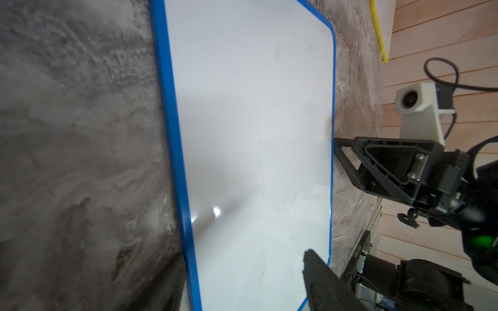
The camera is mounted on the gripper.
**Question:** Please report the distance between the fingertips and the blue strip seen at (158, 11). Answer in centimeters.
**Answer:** 12.1 cm

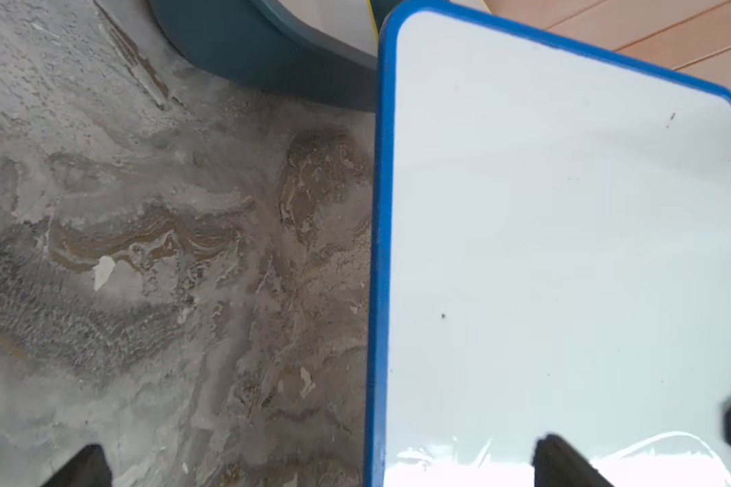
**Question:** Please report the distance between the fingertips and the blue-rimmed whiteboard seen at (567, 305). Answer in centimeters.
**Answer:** 12.5 cm

